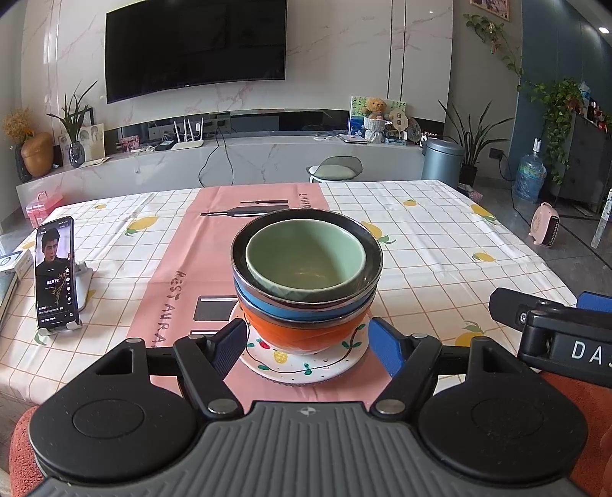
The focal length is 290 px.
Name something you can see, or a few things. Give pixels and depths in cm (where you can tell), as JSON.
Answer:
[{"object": "pink runner", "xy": [172, 283], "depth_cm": 35.2}, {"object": "phone", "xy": [56, 272]}, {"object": "blue bowl", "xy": [305, 315], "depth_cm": 19.3}, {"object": "orange bowl", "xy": [302, 337], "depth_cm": 20.3}, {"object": "green bowl", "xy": [306, 256], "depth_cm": 26.3}, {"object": "dark metal-rimmed bowl", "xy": [373, 264], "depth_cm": 21.9}]

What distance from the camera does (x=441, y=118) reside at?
172.3 centimetres

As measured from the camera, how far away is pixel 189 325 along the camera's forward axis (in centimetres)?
29.4

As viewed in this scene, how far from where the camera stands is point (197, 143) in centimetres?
151.7

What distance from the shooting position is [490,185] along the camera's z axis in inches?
78.50

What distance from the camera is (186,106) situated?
5.022ft

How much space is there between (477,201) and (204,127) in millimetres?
1826

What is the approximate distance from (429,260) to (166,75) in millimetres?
1761

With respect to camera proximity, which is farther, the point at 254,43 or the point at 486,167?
the point at 486,167

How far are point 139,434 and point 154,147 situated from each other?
1.906 m

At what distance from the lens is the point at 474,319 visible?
309 millimetres

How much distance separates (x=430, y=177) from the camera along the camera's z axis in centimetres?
154.5

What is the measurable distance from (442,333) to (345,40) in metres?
1.805

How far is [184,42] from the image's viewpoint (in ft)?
4.005

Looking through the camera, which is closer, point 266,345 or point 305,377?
point 305,377

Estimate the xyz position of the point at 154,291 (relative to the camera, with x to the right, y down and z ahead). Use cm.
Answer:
(-20.1, 4.7, 33.7)

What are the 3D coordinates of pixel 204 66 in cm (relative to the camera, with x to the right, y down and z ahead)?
(-60.1, -111.6, 133.2)

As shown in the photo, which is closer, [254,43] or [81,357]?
[81,357]
